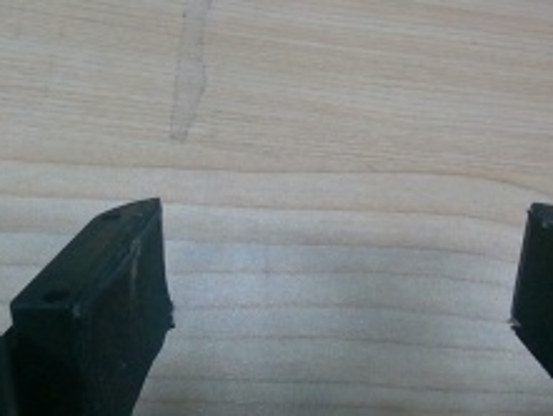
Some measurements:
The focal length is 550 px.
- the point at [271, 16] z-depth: 18.7 cm
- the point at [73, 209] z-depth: 14.3 cm
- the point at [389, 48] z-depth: 18.3 cm
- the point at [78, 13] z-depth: 18.1 cm
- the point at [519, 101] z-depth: 17.5 cm
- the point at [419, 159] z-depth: 15.9 cm
